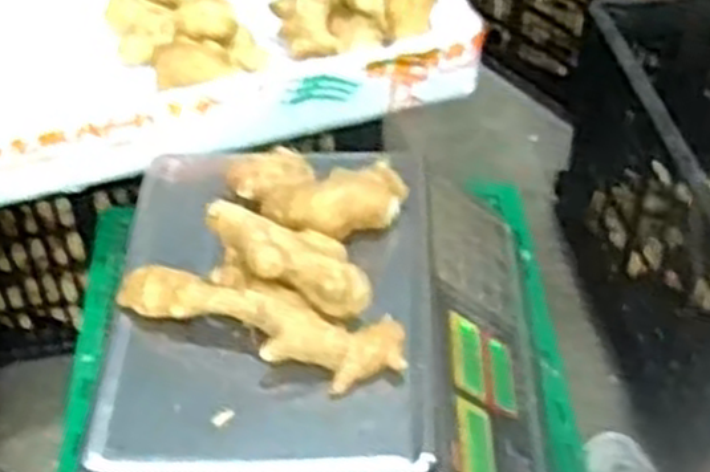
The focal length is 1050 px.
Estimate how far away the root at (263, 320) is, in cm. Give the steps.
Opposite edges: (120, 291), (405, 369)
True span: about 19.8 cm
Span in the image = sqrt((405 - 120)^2 + (369 - 291)^2) = 295 px
Depth = focal length * true span / span in the image = 1050 * 19.8 / 295 = 70.5 cm
